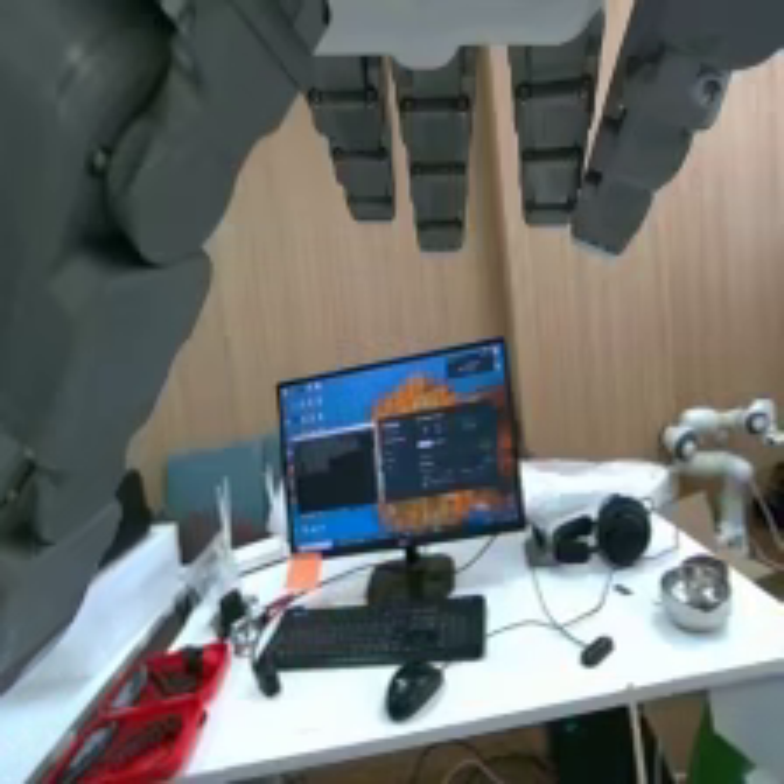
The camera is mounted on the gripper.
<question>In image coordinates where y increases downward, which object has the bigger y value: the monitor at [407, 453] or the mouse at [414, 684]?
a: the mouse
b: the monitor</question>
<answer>a</answer>
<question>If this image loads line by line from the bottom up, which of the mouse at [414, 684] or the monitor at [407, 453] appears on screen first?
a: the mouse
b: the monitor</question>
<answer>a</answer>
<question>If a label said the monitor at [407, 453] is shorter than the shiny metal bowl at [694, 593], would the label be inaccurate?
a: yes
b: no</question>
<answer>a</answer>
